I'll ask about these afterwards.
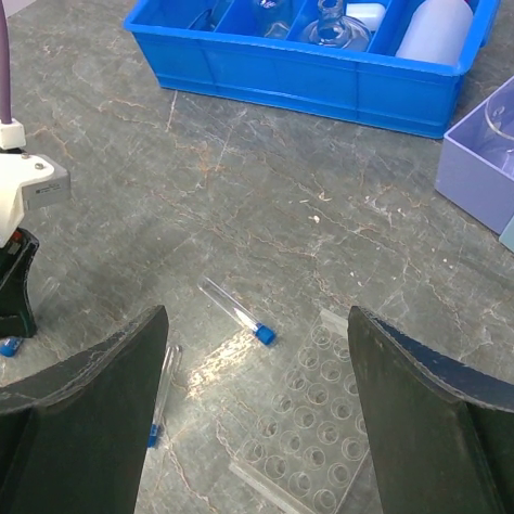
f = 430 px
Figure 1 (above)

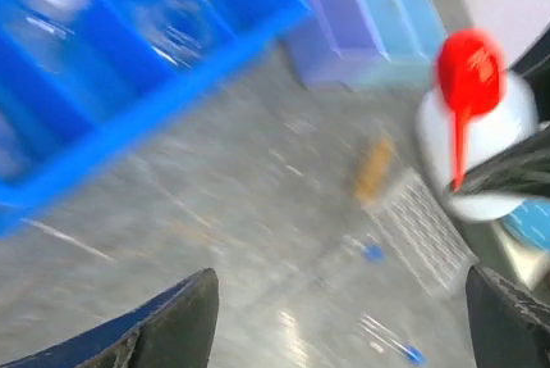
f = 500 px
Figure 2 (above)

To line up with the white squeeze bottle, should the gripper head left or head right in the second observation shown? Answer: right
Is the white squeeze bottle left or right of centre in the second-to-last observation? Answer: right
